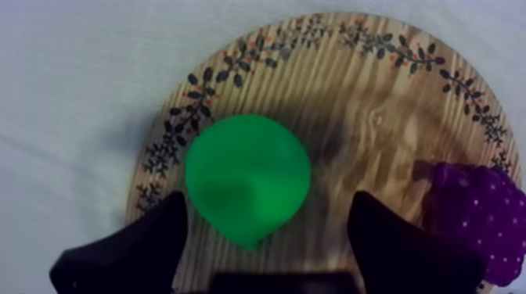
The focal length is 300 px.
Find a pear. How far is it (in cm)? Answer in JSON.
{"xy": [246, 176], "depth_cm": 15.0}
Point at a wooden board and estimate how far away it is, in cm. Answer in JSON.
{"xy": [376, 102], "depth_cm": 20.2}
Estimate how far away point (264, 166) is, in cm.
15.0
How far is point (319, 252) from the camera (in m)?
0.217
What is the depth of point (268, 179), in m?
0.150
